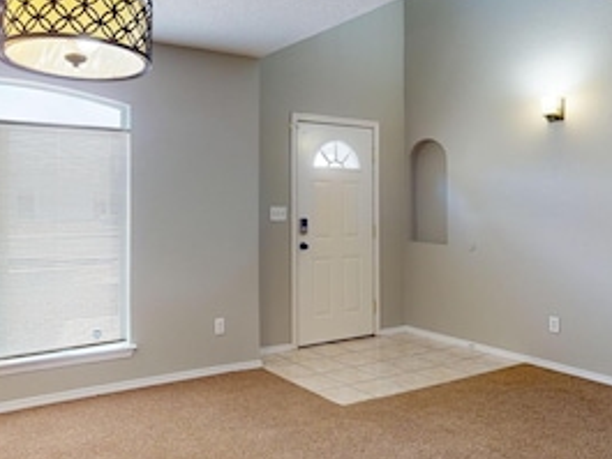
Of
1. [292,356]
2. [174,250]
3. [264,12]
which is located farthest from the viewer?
[292,356]

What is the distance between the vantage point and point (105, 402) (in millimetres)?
3759

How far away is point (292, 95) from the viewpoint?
5.18 m

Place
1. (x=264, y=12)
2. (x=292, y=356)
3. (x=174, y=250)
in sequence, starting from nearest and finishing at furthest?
1. (x=264, y=12)
2. (x=174, y=250)
3. (x=292, y=356)

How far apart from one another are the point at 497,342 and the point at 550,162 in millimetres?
1577

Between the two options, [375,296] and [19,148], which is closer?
[19,148]

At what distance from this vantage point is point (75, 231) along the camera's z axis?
3.81 m

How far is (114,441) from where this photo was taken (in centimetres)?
316

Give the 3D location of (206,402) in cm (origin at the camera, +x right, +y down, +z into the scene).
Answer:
(-67, 112, 381)

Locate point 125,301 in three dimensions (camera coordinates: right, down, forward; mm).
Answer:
(-1290, 499, 4042)

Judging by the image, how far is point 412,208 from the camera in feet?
20.1

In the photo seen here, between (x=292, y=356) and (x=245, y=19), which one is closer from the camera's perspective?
(x=245, y=19)

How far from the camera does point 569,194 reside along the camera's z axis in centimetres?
468

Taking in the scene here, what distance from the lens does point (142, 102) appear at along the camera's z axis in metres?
3.98

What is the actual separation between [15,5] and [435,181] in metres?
4.96

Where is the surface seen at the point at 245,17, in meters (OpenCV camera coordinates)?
(-0.39, -1.32, 3.55)

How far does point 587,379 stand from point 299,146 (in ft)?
9.41

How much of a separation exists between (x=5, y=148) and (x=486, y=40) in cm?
401

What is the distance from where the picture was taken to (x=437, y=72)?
5.65 metres

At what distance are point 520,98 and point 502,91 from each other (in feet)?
0.64

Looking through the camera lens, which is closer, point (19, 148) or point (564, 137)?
point (19, 148)

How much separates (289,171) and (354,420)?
234cm

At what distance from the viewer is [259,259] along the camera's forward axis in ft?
16.3
